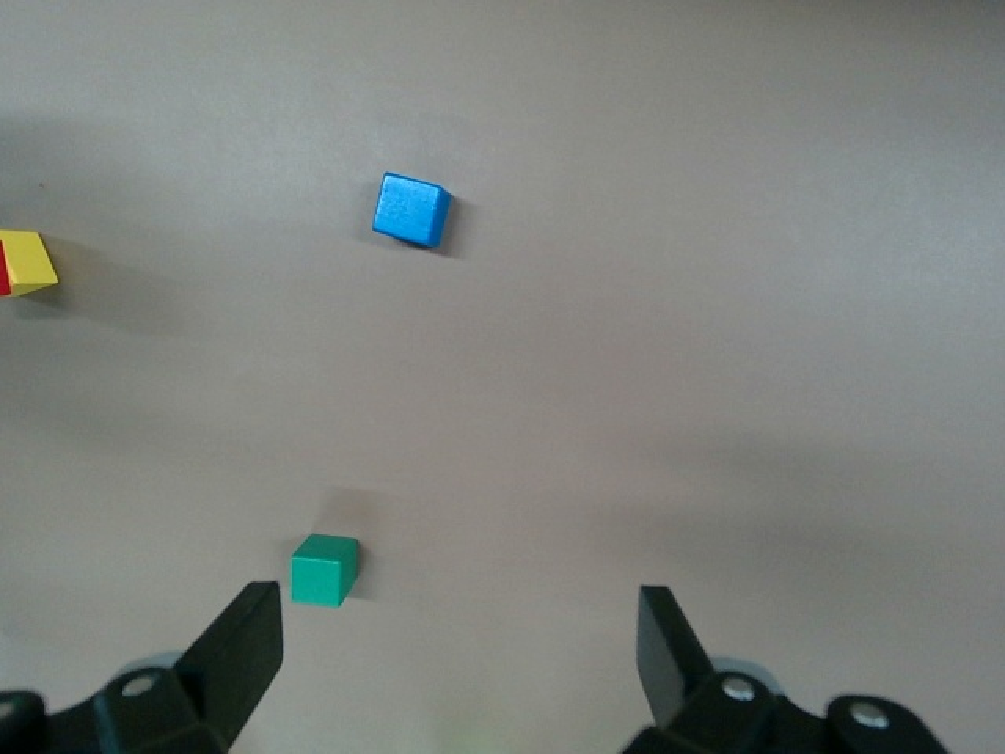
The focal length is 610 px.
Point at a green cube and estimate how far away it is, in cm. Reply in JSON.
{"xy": [322, 566], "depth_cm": 56.9}
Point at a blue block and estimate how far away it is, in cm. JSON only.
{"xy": [410, 212], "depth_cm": 50.0}
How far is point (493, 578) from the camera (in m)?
0.61
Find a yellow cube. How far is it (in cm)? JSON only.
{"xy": [25, 267], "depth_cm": 55.1}
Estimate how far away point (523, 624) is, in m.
0.62
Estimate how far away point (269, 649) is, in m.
0.15
